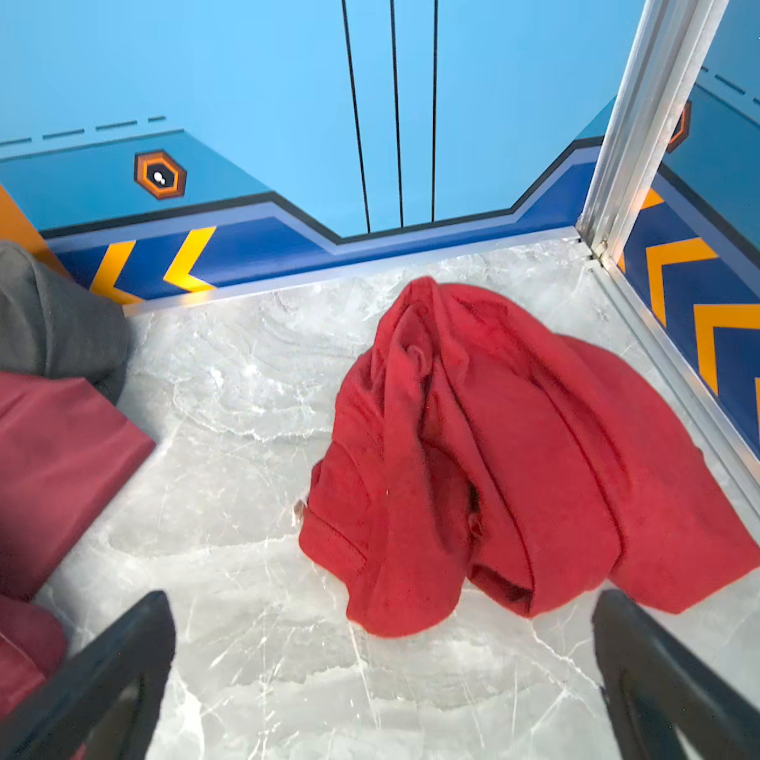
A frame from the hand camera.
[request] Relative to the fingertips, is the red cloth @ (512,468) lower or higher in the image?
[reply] Higher.
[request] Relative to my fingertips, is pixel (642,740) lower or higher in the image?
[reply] Lower.
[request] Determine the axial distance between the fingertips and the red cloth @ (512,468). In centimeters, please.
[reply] Roughly 12.8 cm.
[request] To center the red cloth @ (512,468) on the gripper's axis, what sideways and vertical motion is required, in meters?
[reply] 0.075 m to the right, 0.068 m down.
